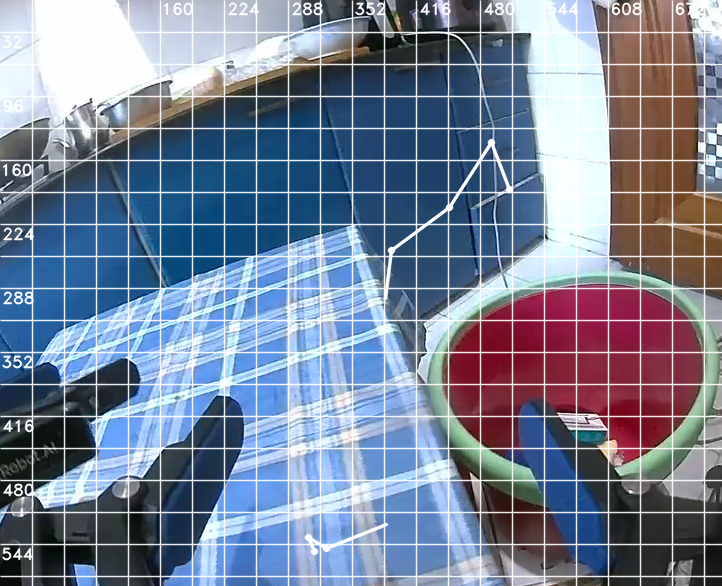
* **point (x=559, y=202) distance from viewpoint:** 135.4 cm
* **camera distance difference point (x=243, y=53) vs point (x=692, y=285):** 17.1 cm
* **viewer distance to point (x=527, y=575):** 35.7 cm
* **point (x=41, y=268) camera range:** 61.9 cm
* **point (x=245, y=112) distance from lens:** 75.5 cm
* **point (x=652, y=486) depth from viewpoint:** 6.4 cm
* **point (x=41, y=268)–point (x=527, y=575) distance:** 92.5 cm
